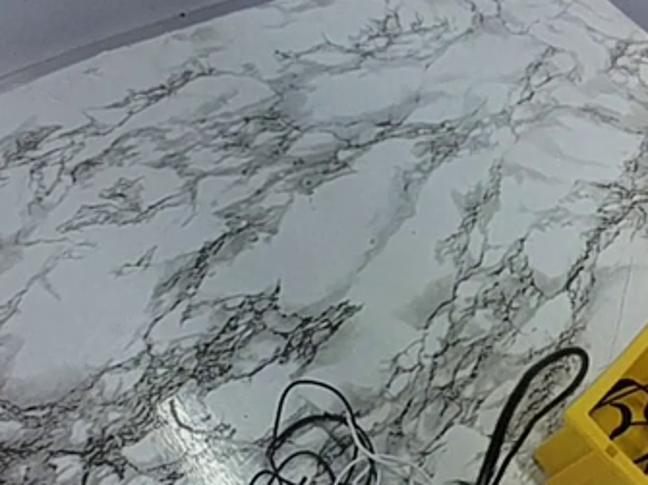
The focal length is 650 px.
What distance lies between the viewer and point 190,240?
0.454 m

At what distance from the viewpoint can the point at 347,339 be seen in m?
0.428

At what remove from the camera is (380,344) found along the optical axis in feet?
1.408

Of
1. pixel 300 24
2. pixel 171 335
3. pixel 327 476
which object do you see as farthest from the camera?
pixel 300 24

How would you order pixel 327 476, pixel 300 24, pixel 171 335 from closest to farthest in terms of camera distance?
pixel 327 476, pixel 171 335, pixel 300 24

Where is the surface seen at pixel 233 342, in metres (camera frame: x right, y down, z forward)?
(-0.059, 0.064, 0.415)

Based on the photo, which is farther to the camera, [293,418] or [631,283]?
[631,283]

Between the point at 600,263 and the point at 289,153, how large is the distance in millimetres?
266

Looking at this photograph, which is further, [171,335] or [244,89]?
[244,89]

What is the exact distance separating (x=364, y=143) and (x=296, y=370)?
206 millimetres

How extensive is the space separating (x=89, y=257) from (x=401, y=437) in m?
0.240

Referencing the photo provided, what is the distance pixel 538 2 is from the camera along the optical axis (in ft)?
2.331

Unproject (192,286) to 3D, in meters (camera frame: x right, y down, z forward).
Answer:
(-0.088, 0.029, 0.433)

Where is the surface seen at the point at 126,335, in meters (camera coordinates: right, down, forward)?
(-0.128, 0.058, 0.407)

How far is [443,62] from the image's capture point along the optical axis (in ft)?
1.995

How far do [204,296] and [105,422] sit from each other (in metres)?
0.106

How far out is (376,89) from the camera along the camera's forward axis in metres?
0.570

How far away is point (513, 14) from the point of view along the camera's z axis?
2.243 feet

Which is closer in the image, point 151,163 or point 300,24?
point 151,163

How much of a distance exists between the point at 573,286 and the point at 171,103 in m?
0.355

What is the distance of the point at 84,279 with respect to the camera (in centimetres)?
42.4

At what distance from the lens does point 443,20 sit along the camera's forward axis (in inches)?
25.62

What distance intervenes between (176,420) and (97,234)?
0.146 metres
